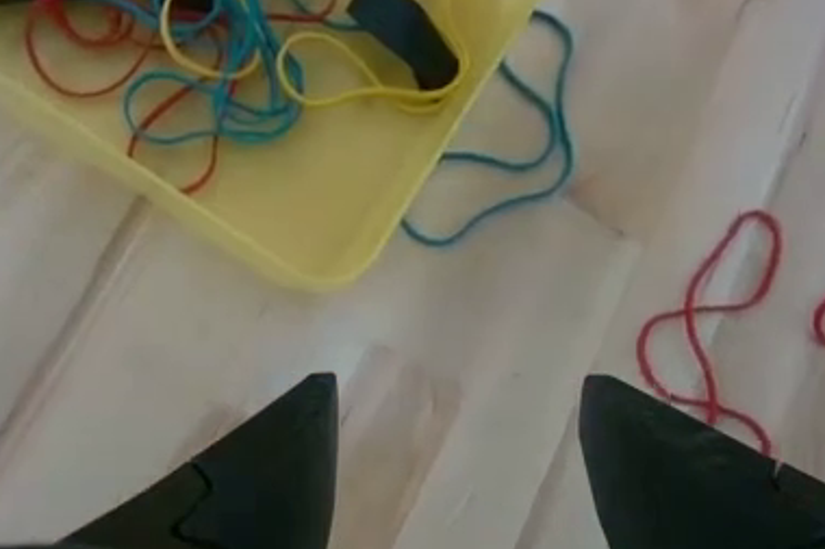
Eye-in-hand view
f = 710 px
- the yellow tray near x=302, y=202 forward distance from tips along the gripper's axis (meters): 0.174
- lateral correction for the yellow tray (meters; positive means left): 0.048
